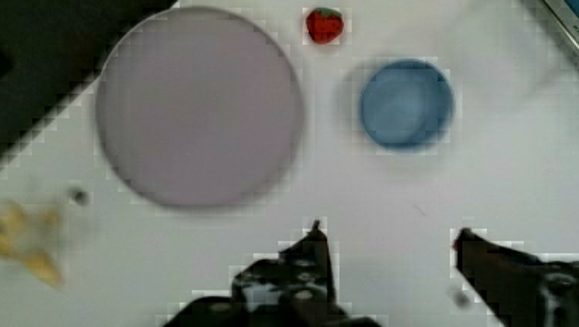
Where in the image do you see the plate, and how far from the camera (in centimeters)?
[200, 105], 57.9 centimeters

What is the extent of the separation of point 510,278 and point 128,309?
539 mm

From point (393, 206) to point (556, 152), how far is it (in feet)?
0.725

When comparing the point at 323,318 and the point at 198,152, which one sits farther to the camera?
the point at 198,152

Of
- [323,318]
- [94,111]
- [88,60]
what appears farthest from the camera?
[88,60]

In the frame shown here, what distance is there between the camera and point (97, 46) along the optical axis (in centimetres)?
128.3

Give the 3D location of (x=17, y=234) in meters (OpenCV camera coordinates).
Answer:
(-0.332, 0.086, 0.588)

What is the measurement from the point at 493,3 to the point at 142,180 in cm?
49.4

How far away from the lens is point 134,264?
23.13 inches

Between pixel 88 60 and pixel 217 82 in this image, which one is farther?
pixel 88 60

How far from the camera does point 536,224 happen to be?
59.2 cm

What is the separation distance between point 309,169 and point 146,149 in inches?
7.87

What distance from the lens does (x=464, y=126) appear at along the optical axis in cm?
59.3

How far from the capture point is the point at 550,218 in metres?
0.592

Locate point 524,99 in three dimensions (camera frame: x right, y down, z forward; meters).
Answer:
(0.300, -0.082, 0.595)

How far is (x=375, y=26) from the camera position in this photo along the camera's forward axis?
0.592m

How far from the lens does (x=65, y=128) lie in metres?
0.587

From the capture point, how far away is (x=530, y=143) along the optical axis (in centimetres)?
59.4
